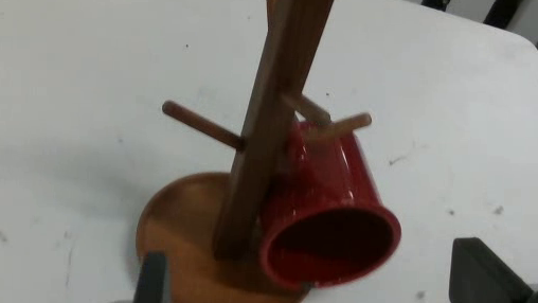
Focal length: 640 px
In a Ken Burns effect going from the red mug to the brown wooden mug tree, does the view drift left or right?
Left
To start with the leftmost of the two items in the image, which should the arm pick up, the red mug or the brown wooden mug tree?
The brown wooden mug tree
